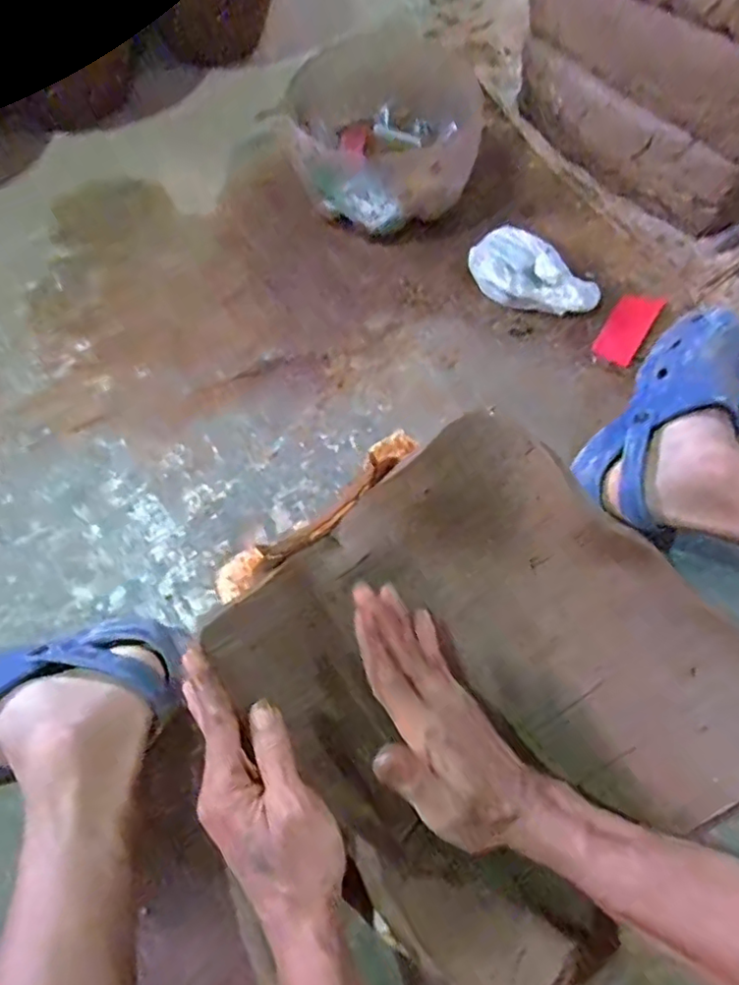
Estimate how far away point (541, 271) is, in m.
0.69
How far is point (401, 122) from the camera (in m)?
0.73
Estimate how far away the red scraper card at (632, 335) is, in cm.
69.2
